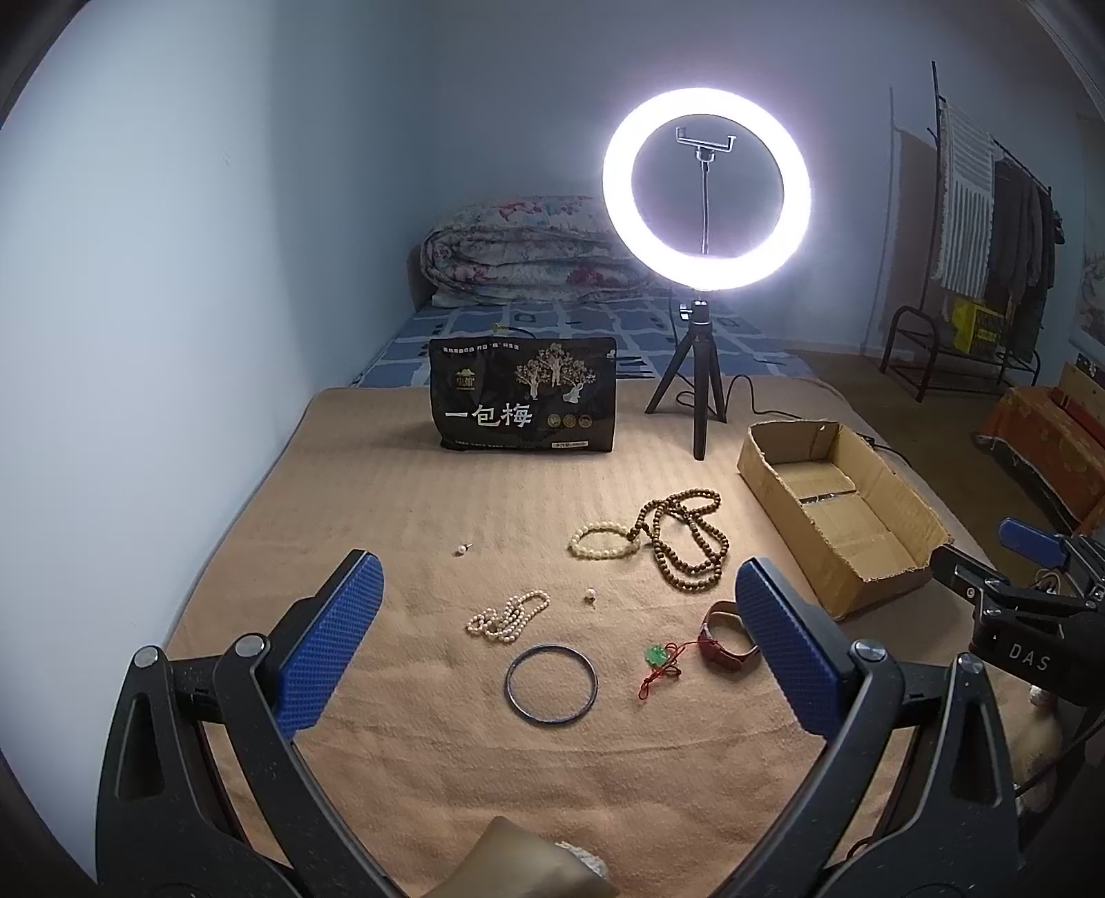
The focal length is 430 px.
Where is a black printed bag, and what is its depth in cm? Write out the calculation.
Location: (496, 391)
Endpoints: (430, 393), (614, 394)
Size in pixels = √((614 - 430)² + (394 - 393)²) = 184 px
True size ≈ 23.2 cm
Depth = focal length · true size / size in pixels = 430 · 23.2 / 184 = 54.2 cm
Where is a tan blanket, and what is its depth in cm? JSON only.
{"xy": [673, 784], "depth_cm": 20.7}
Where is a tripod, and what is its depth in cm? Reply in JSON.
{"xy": [699, 331], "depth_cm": 51.7}
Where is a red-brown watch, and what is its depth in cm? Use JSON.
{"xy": [715, 653], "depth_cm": 28.7}
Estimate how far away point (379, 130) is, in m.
0.79
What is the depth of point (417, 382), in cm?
76.7
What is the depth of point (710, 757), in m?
0.22
